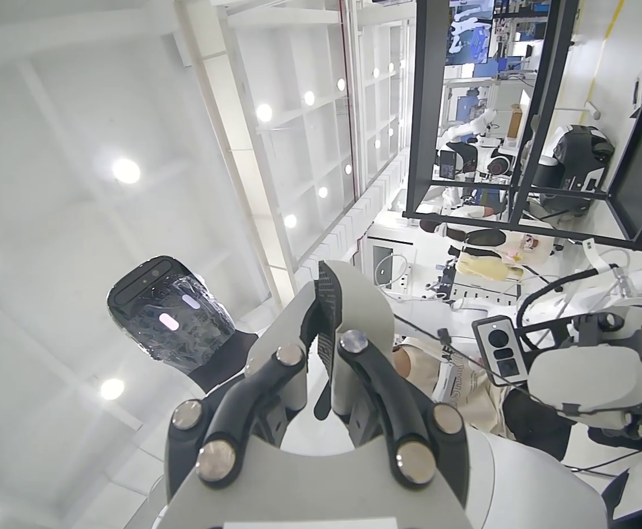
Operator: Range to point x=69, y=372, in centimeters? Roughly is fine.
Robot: 242
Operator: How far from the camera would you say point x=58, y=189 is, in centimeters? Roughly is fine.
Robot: 207
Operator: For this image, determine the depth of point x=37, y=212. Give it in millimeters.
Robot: 2012
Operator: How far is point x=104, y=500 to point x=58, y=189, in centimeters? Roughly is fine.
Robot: 324
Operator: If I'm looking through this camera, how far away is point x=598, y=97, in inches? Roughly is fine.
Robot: 59
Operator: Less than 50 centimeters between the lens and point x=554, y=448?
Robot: No.
